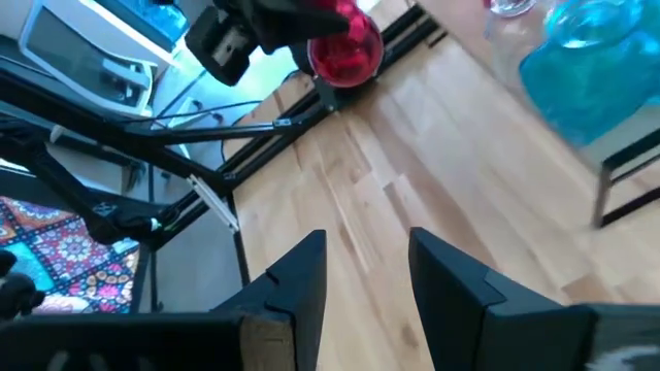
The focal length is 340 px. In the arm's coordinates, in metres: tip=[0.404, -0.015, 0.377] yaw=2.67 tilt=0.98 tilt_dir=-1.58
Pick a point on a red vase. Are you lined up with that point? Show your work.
Red vase: pixel (344, 53)
Where the gripper would land if it went straight down: (526, 327)
Offset right in the picture ≈ -0.058 m
Offset up in the picture ≈ 0.203 m
Picture right, in the arm's axes = (cos(yaw), sin(yaw)) = (cos(2.67), sin(2.67)) = (-0.891, 0.454)
Picture up, in the arm's axes = (-sin(yaw), cos(yaw)) = (-0.454, -0.891)
Move = offset right · picture right + offset up · picture up = -0.058 · (-0.891, 0.454) + 0.203 · (-0.454, -0.891) = (-0.040, -0.207) m
New position = tip + move = (0.404, -0.015) + (-0.040, -0.207) = (0.364, -0.222) m
Length of the move = √((-0.040)² + (-0.207)²) = 0.211 m
Lined up (within 0.02 m)? 0.211 ≥ 0.02, so no
